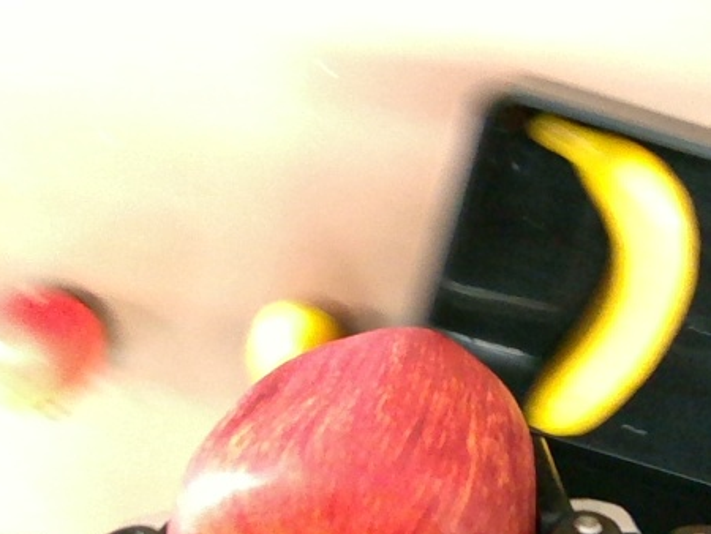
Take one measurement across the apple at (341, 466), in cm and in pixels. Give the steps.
Real span ≈ 6.2 cm
Edges: (188, 466), (534, 466)
Span in the image = 534 − 188 = 346 px
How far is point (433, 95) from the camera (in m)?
0.329
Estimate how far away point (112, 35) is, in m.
0.340
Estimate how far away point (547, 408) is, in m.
0.359
